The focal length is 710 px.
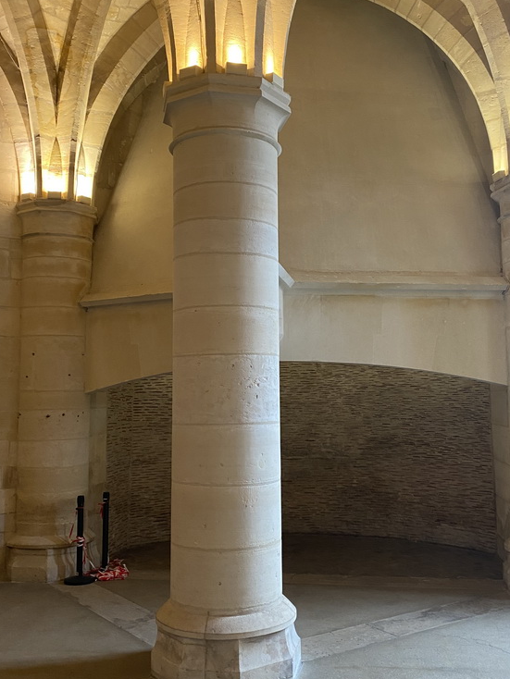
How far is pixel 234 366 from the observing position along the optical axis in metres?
5.17

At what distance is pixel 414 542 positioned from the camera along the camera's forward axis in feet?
33.9

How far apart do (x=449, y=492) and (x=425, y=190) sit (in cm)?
462

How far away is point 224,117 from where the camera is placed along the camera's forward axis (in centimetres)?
534

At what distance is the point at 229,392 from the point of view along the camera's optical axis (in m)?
5.17

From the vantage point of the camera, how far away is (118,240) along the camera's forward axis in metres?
8.76

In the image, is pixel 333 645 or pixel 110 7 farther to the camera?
pixel 110 7

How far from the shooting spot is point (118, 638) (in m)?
6.31

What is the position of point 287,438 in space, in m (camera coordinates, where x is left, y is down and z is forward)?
(-0.52, 1.56, 11.23)

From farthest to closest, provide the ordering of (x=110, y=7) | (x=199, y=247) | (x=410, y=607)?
(x=110, y=7), (x=410, y=607), (x=199, y=247)

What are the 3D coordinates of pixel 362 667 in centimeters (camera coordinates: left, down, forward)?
(-82, 251, 546)

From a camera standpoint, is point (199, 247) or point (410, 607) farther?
point (410, 607)

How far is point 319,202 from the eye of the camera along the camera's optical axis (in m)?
7.75

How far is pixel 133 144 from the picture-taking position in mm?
9203

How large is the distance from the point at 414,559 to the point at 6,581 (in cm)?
504

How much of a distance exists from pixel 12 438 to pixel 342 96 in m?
5.69

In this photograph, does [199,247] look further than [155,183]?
No

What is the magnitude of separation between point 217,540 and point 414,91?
235 inches

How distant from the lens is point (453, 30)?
8179mm

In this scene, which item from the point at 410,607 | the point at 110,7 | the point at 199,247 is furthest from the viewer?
the point at 110,7

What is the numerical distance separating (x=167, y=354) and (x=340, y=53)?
4.13 meters

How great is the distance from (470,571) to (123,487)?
4.92 m

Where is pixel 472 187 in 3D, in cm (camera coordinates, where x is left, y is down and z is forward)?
(-255, -179, 818)
